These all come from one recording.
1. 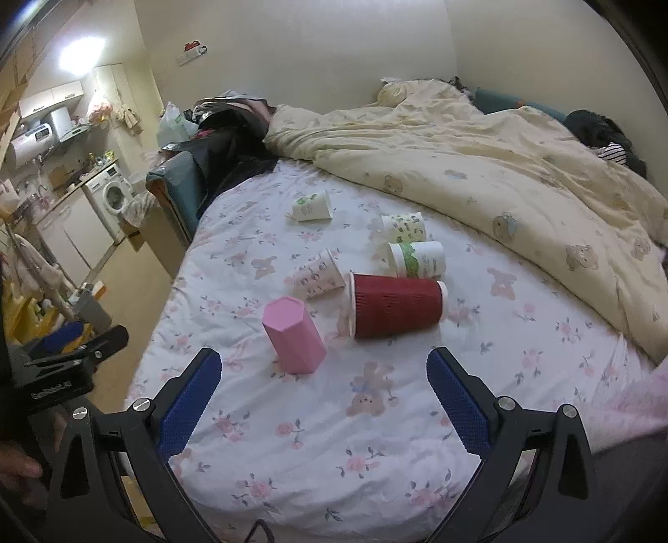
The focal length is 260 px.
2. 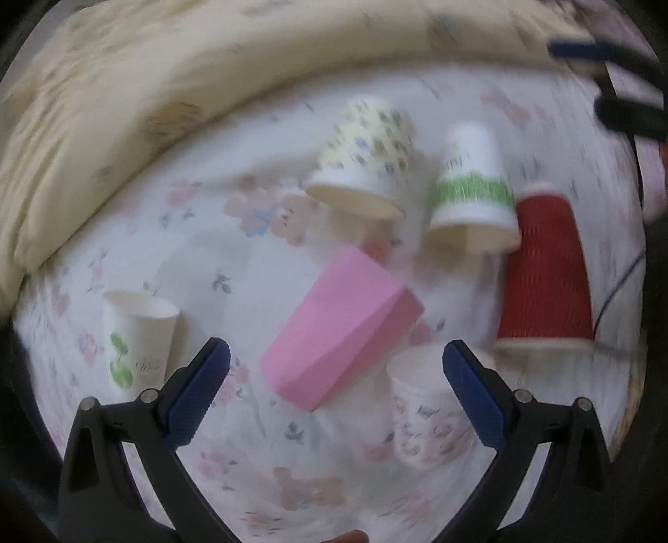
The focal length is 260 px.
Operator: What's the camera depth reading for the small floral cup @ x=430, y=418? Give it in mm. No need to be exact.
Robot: 119
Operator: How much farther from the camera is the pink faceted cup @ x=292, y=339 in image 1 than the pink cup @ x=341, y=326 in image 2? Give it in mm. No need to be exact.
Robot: 142
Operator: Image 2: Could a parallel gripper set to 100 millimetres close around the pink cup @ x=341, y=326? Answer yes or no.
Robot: Yes.
